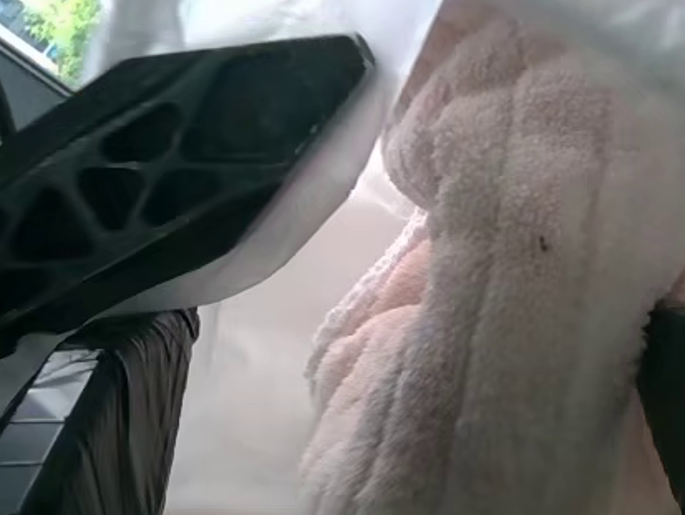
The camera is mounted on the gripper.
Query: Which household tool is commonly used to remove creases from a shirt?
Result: A clothes iron
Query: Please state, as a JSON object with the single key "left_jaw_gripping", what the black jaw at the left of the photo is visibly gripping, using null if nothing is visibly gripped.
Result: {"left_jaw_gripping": null}
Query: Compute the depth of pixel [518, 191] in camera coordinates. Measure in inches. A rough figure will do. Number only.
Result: 3
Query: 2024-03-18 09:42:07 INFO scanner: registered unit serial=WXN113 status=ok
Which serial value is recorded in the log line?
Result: WXN113
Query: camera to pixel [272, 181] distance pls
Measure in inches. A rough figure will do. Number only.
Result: 3
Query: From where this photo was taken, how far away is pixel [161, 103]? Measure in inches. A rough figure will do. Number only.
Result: 3
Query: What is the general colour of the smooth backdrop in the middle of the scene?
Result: White or pale grey
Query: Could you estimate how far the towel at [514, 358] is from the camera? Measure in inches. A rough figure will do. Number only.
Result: 3
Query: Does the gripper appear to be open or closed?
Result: It appears open
